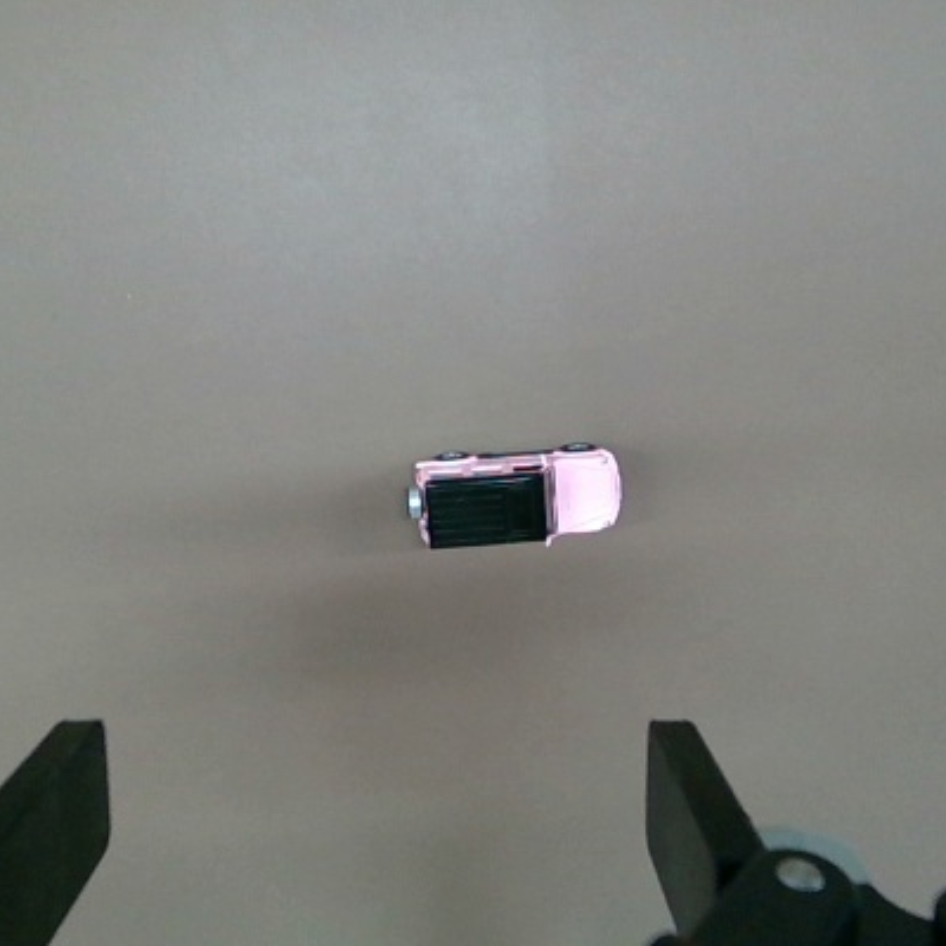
Is the pink jeep toy @ 514,502 to your left, gripper-wise? Reply YES or NO.

NO

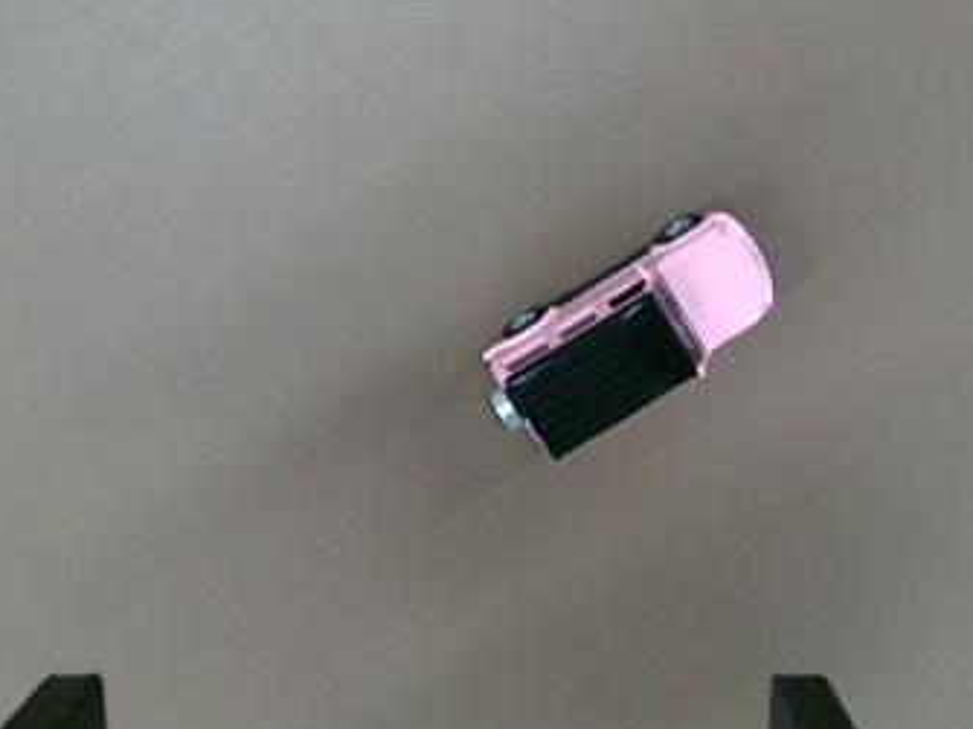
Is the jeep @ 625,338 to your left, gripper-wise? Reply YES or NO.

NO

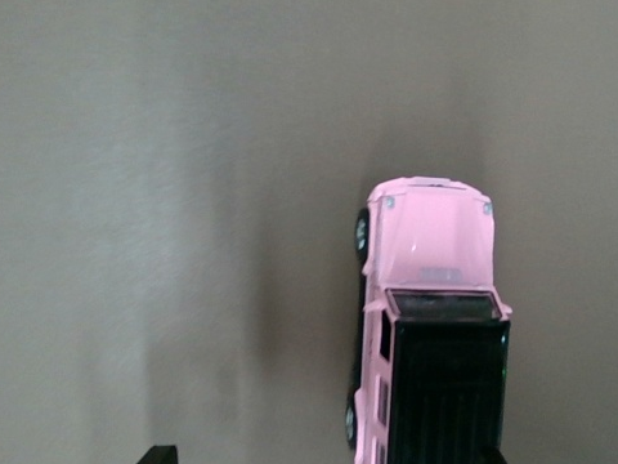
Is the jeep @ 431,339 to your left, gripper-wise? Reply YES or NO.

NO

